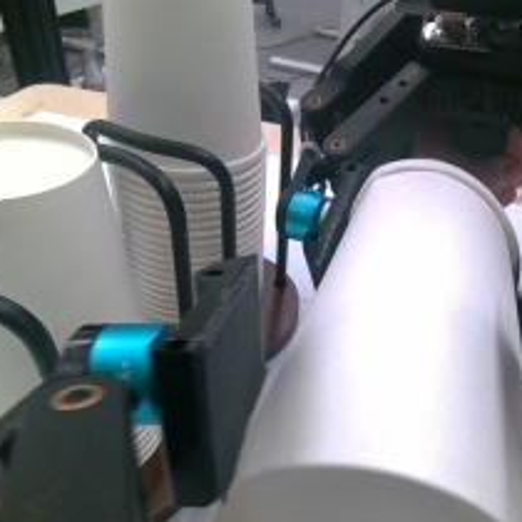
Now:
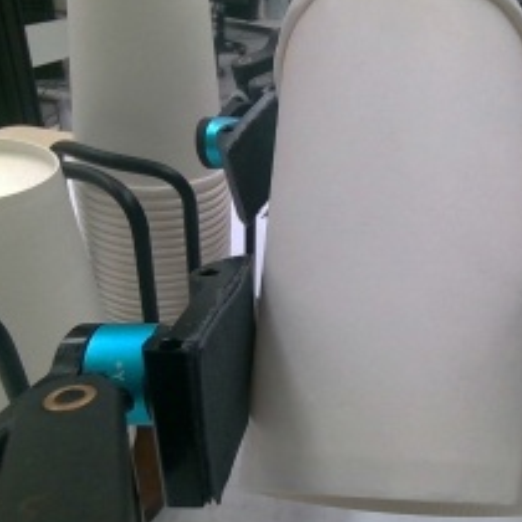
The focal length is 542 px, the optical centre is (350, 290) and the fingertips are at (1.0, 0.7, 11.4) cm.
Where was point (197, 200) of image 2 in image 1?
[234, 182]
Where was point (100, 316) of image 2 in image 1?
[133, 298]
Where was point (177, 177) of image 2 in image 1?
[214, 161]
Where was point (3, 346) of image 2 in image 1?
[38, 340]
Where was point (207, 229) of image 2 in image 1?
[245, 210]
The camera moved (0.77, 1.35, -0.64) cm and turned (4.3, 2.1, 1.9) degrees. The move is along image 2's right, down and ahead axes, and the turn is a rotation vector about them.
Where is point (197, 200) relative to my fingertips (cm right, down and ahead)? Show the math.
Match in image 1: (234, 182)
Lens distortion: small
Corrected for the turn = (234, 182) rotated by (-4.3, -2.1, -1.9) degrees = (212, 227)
Parallax in y = 227 − 200 = 27 px
Pixels from centre = 227 − 290 = -63 px
Depth = (focal length × move down − pixels from centre × move ahead) ÷ parallax = (542 × 1.35 − (-63) × (-0.64)) ÷ 27 = (731.7 − 40.32) ÷ 27 = 691.38 ÷ 27 = 25.6 cm
Right of the camera = (x − centre x) × depth ÷ focal length = (197 − 350) × 25.6 ÷ 542 = -7.2 cm
Down from the camera = (y − centre y) × depth ÷ focal length = (200 − 290) × 25.6 ÷ 542 = -4.3 cm
Offset = (right, down, depth) − fingertips = (-7.2, -4.3, 25.6) − (1.0, 0.7, 11.4) = (-8.2, -5.0, 14.2) cm
Between the fingers? no
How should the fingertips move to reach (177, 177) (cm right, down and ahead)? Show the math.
Match in image 1: (214, 161)
Lens distortion: small
Corrected for the turn = (214, 161) rotated by (-4.3, -2.1, -1.9) degrees = (191, 207)
Parallax in y = 207 − 177 = 30 px
Pixels from centre = 207 − 290 = -83 px
Depth = (focal length × move down − pixels from centre × move ahead) ÷ parallax = (542 × 1.35 − (-83) × (-0.64)) ÷ 30 = (731.7 − 53.12) ÷ 30 = 678.58 ÷ 30 = 22.6 cm
Right of the camera = (x − centre x) × depth ÷ focal length = (177 − 350) × 22.6 ÷ 542 = -7.2 cm
Down from the camera = (y − centre y) × depth ÷ focal length = (177 − 290) × 22.6 ÷ 542 = -4.7 cm
Offset = (right, down, depth) − fingertips = (-7.2, -4.7, 22.6) − (1.0, 0.7, 11.4) = (-8.2, -5.4, 11.2) cm
Between the fingers? no
